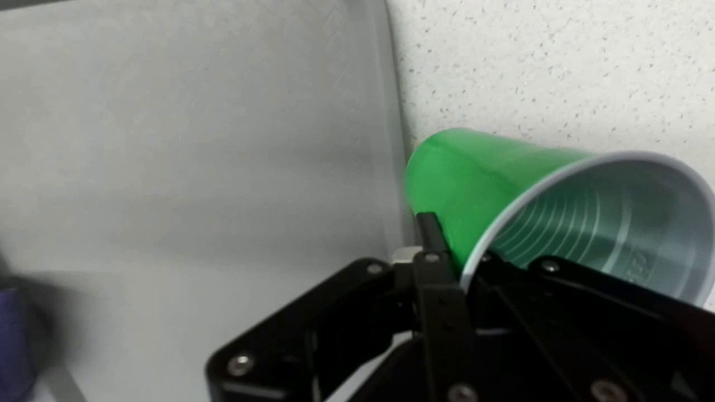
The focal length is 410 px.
Input: Camera-to-spot at (573, 33) range? No need to be exact.
Output: ~26 centimeters
Input: Which sits further from the lens, the spot at (192, 23) or the spot at (266, 225)?
Output: the spot at (266, 225)
Input: whether the spot at (281, 97) is farther from the viewer than the spot at (446, 339)
Output: yes
Input: Find out if the spot at (342, 23) is farther than 40 centimeters from the camera
Output: no
